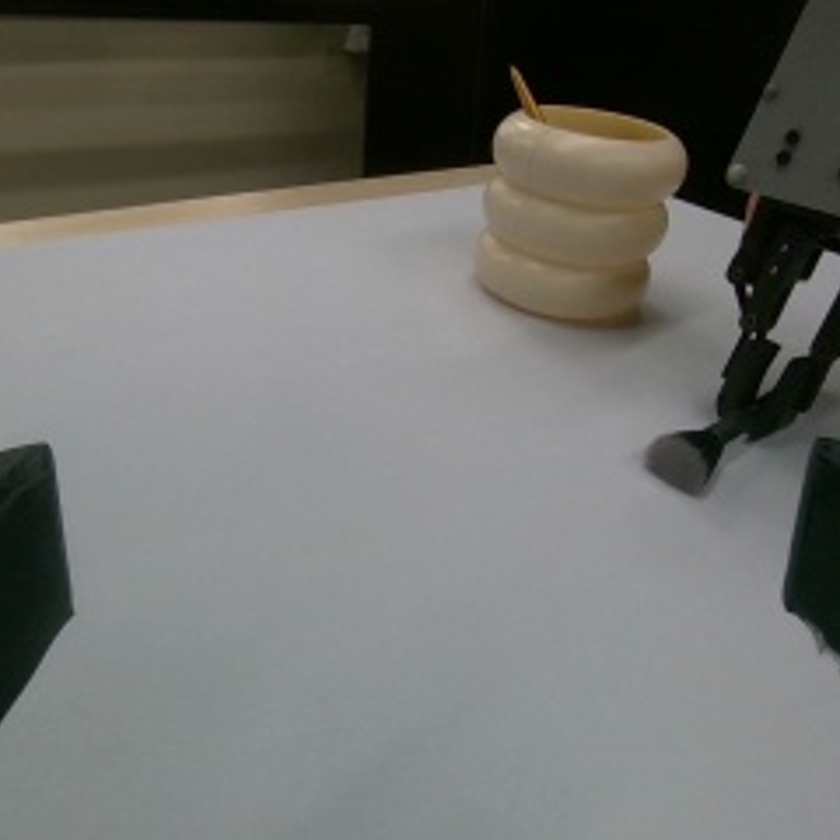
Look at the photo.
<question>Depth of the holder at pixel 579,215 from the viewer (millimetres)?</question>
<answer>roughly 389 mm</answer>
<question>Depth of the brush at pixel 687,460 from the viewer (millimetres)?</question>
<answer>roughly 294 mm</answer>
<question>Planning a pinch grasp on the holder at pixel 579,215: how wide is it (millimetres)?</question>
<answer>roughly 95 mm</answer>
